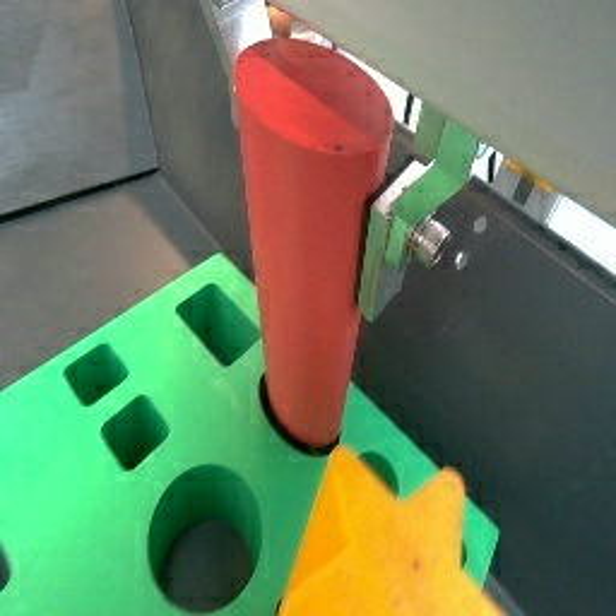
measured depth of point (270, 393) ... 19.1 centimeters.
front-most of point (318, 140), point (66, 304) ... Point (318, 140).
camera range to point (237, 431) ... 20.8 centimeters.
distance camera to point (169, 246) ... 35.7 centimeters.
